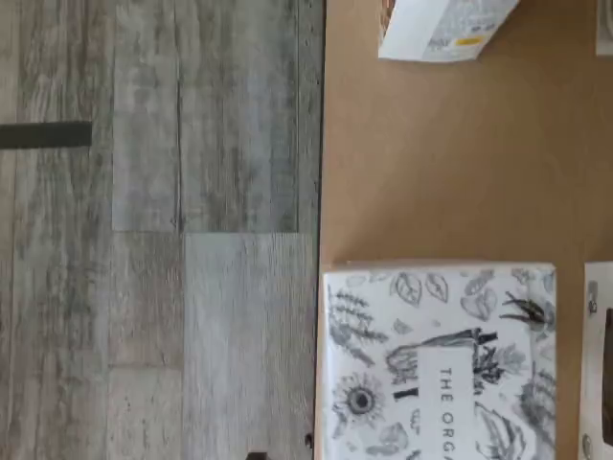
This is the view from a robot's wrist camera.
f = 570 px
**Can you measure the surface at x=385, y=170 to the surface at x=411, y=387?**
The segment joining the surface at x=385, y=170 and the surface at x=411, y=387 has a length of 205 mm.

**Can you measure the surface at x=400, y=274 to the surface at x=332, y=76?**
The segment joining the surface at x=400, y=274 and the surface at x=332, y=76 has a length of 217 mm.

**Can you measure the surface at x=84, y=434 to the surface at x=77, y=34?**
The segment joining the surface at x=84, y=434 and the surface at x=77, y=34 has a length of 289 mm.

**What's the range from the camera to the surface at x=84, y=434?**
The depth at the surface at x=84, y=434 is 414 mm.

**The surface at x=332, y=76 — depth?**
The surface at x=332, y=76 is at a depth of 347 mm.

